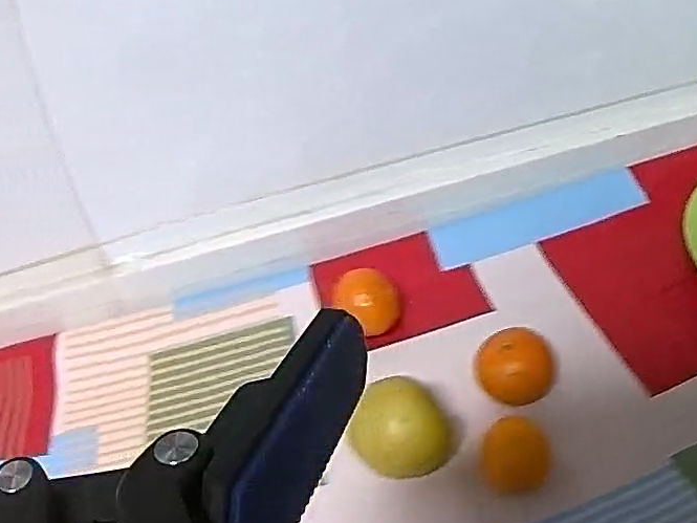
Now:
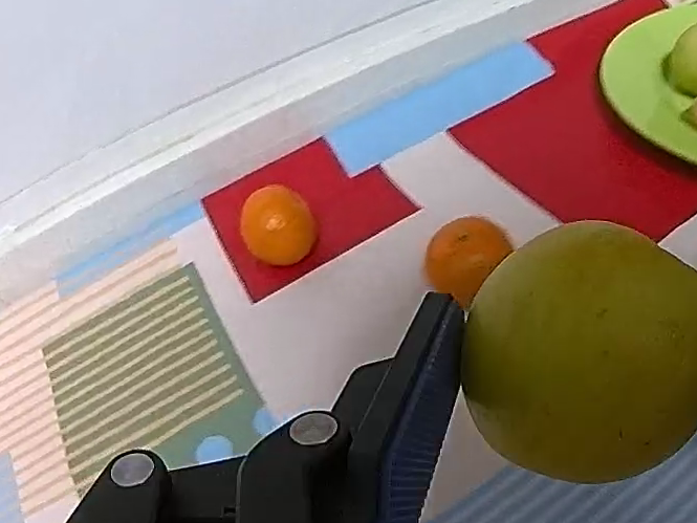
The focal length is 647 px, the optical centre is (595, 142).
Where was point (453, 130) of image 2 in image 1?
[543, 243]
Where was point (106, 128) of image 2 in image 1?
[236, 191]
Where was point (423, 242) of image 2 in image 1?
[478, 343]
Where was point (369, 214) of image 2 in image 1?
[449, 306]
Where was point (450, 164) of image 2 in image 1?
[531, 274]
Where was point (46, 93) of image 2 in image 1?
[186, 155]
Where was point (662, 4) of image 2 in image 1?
out of view
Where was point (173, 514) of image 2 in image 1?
on the gripper
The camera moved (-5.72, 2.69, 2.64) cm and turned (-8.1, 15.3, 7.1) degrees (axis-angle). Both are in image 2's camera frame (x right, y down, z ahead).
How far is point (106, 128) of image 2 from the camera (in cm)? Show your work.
In image 1: (236, 191)
Lens distortion: too large to triangulate
Depth by eye ≈ 27.9 cm
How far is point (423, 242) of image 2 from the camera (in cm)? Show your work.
In image 1: (478, 343)
Lens distortion: too large to triangulate
Depth by eye ≈ 31.8 cm
